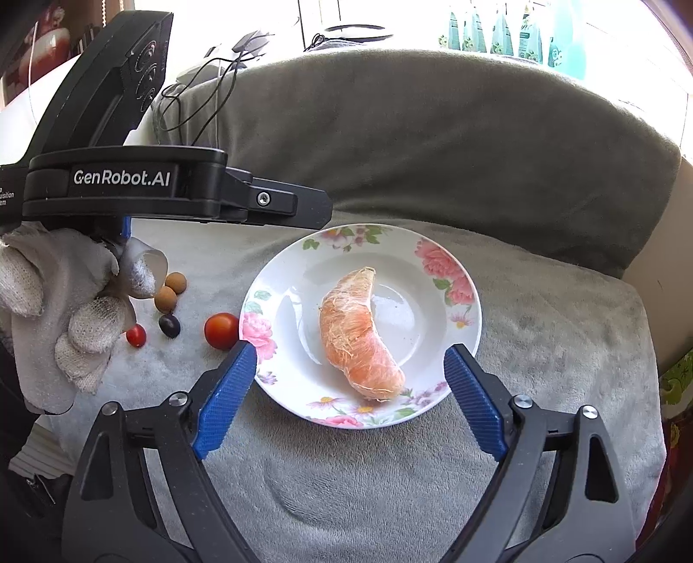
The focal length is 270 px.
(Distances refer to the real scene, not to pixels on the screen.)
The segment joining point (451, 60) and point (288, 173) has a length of 25cm.
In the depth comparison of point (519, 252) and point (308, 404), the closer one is point (308, 404).
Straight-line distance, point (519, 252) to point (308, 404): 25cm.
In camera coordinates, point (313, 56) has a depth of 22cm.
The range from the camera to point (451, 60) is 17cm.
